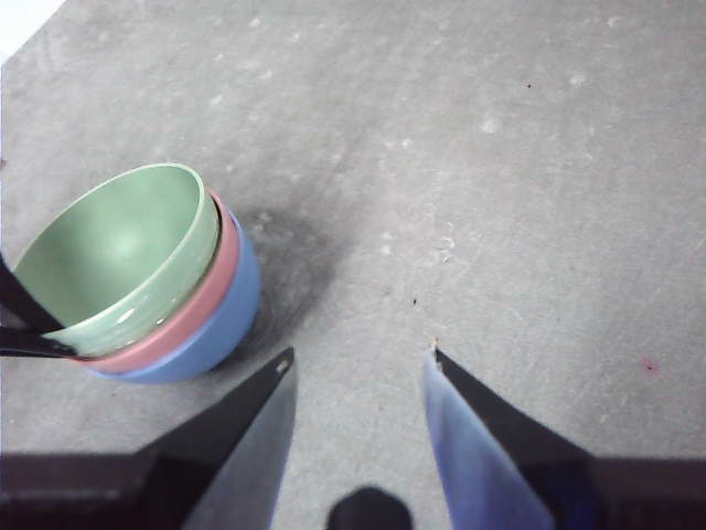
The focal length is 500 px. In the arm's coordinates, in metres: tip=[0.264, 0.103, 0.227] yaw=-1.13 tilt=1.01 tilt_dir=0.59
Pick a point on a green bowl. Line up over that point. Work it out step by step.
Green bowl: at (116, 264)
Where the gripper would land: (437, 509)
Gap right in the picture ≈ -0.224 m
Gap up in the picture ≈ 0.164 m
Picture right, in the arm's axes = (cos(yaw), sin(yaw)) = (cos(-1.13), sin(-1.13)) = (0.427, -0.904)
Picture up, in the arm's axes = (-sin(yaw), cos(yaw)) = (0.904, 0.427)
Move = gap right * picture right + gap up * picture up = -0.224 * (0.427, -0.904) + 0.164 * (0.904, 0.427) = (0.053, 0.273) m
New position = tip + move = (0.264, 0.103) + (0.053, 0.273) = (0.317, 0.376) m
Distance to move = sqrt(0.053^2 + 0.273^2) = 0.278 m
Lined up to begin with (within 0.02 m)? 0.278 >= 0.02, so no
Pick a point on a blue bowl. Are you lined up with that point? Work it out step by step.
Blue bowl: at (218, 336)
Where the gripper would land: (437, 509)
Gap right in the picture ≈ -0.122 m
Gap up in the picture ≈ 0.088 m
Picture right, in the arm's axes = (cos(yaw), sin(yaw)) = (cos(-1.13), sin(-1.13)) = (0.427, -0.904)
Picture up, in the arm's axes = (-sin(yaw), cos(yaw)) = (0.904, 0.427)
Move = gap right * picture right + gap up * picture up = -0.122 * (0.427, -0.904) + 0.088 * (0.904, 0.427) = (0.027, 0.148) m
New position = tip + move = (0.264, 0.103) + (0.027, 0.148) = (0.291, 0.251) m
Distance to move = sqrt(0.027^2 + 0.148^2) = 0.150 m
Lined up (within 0.02 m)? 0.150 >= 0.02, so no
